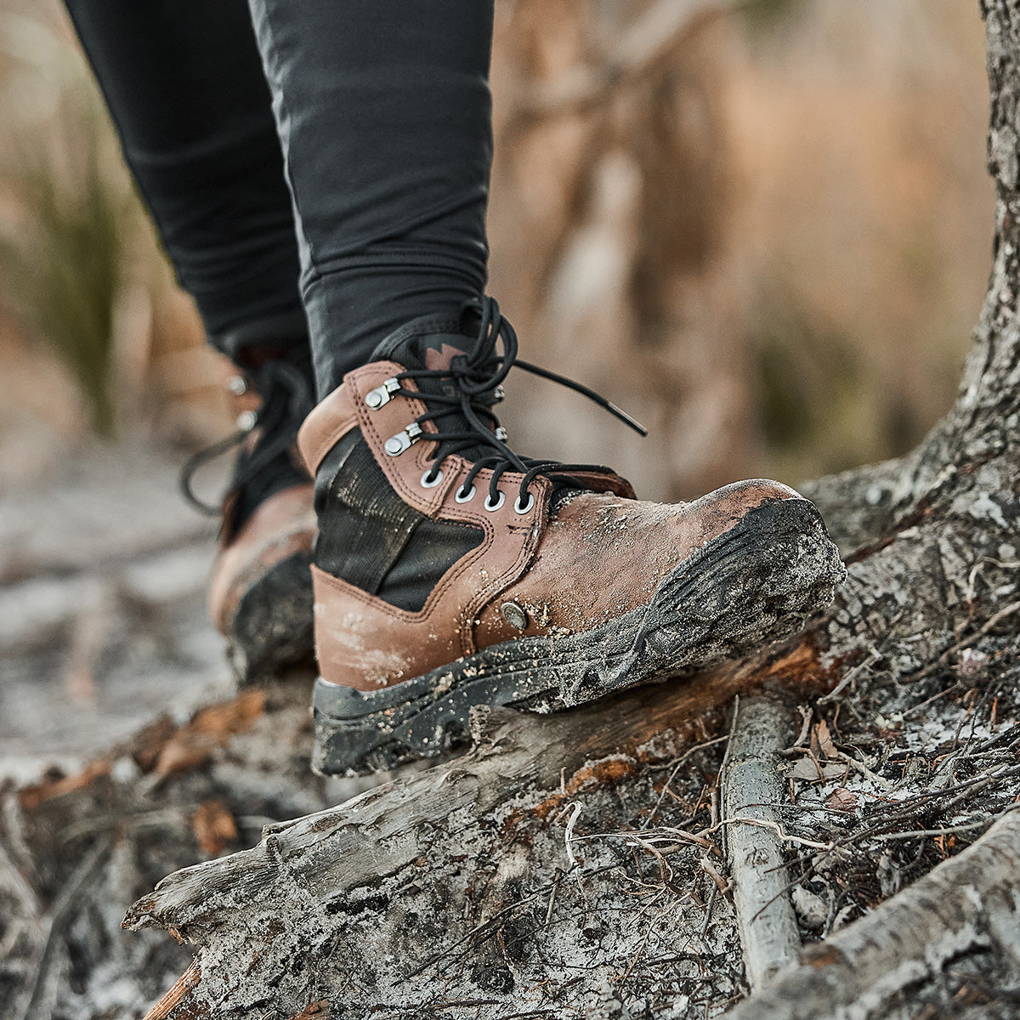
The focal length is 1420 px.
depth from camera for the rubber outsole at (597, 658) 65.9 centimeters
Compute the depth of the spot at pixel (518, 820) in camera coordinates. 67.7 centimeters
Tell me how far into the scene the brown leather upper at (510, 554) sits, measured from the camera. 69.2 centimeters
